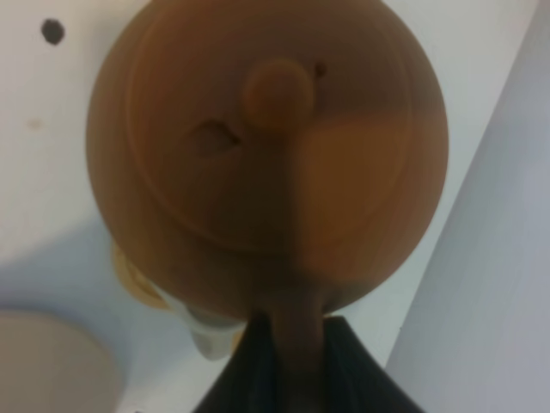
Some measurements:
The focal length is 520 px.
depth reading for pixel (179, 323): 25.4 cm.
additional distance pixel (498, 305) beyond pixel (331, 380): 29.2 cm.
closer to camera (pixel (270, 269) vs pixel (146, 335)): Pixel (270, 269).
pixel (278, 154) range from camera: 11.1 cm.
